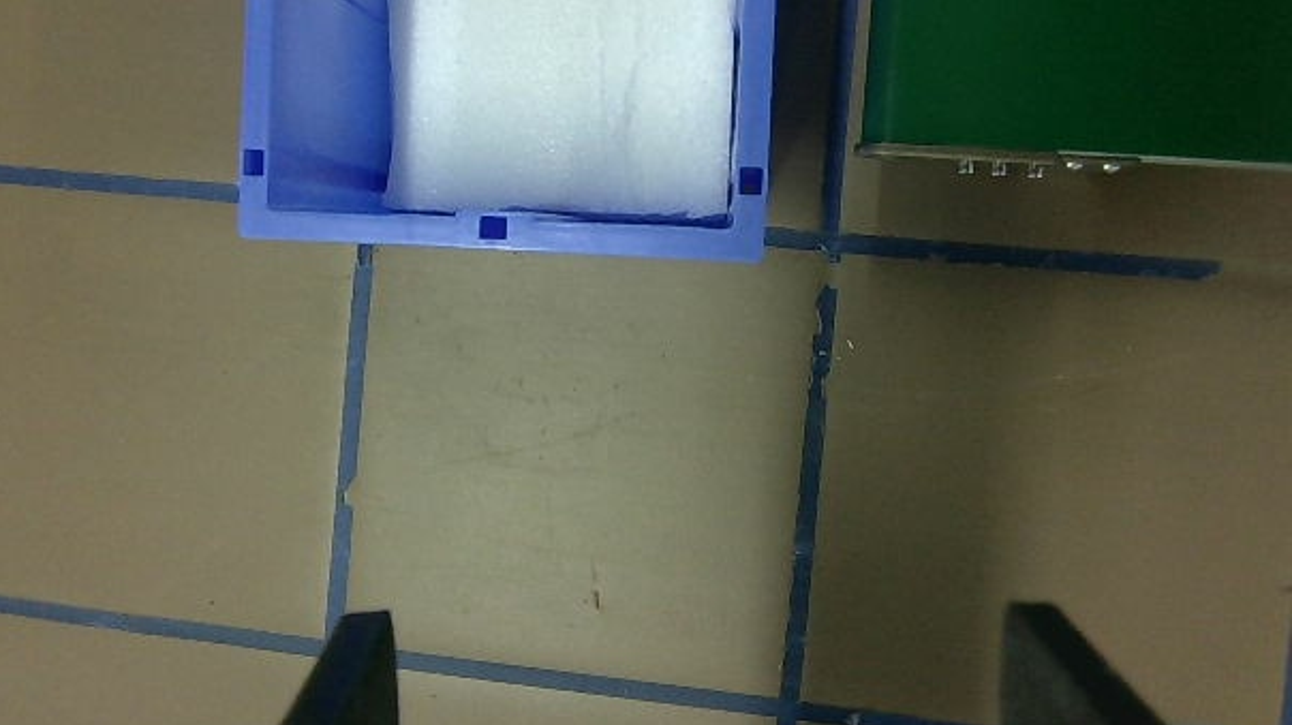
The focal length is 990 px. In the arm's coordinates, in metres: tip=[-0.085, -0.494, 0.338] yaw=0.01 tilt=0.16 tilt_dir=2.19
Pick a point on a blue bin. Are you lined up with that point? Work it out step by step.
Blue bin: pixel (315, 110)
Spot straight below the gripper: (708, 401)
Offset right in the image ≈ -0.161 m
Offset up in the image ≈ 0.135 m
Image right, in the arm's axes = (cos(yaw), sin(yaw)) = (cos(0.01), sin(0.01)) = (1.000, 0.010)
Image up, in the arm's axes = (-sin(yaw), cos(yaw)) = (-0.010, 1.000)
Move = offset right × image right + offset up × image up = -0.161 × (1.000, 0.010) + 0.135 × (-0.010, 1.000) = (-0.162, 0.133) m
Target = tip + move = (-0.085, -0.494) + (-0.162, 0.133) = (-0.247, -0.361) m
Distance to move = √((-0.162)² + 0.133²) = 0.210 m
Lined up (within 0.02 m)? 0.210 ≥ 0.02, so no
